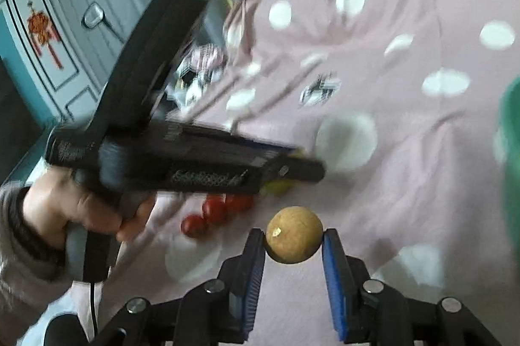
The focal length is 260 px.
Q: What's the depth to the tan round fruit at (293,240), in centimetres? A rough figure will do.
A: 11 centimetres.
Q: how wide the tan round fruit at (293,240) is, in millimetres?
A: 25 millimetres.
